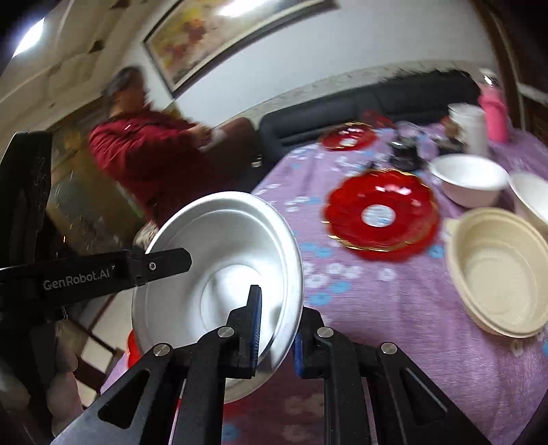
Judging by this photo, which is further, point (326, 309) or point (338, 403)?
point (326, 309)

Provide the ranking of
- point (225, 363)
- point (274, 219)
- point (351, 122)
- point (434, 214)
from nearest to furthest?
point (225, 363)
point (274, 219)
point (434, 214)
point (351, 122)

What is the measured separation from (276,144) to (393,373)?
65.41 inches

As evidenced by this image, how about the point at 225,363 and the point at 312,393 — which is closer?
the point at 225,363

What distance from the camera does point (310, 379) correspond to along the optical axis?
6.17 inches

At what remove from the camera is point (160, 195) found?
26.35 inches

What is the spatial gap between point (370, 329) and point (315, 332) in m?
0.132

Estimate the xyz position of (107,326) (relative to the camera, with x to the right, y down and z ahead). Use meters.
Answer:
(-2.015, 1.108, 1.827)

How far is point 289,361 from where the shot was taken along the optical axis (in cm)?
18.1

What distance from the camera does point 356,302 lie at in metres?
0.201

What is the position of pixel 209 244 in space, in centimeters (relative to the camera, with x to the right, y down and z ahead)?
(-4.7, 0.6, 15.6)

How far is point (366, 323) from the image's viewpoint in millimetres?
177

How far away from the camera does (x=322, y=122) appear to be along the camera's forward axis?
1293 millimetres

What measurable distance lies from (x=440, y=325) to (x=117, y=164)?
32.34 inches

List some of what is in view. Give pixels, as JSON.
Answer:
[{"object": "cream bowl", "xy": [497, 270]}]

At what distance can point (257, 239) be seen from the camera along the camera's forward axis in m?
0.135

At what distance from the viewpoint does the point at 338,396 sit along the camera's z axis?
0.144 feet

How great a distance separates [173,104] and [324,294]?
261.3 cm
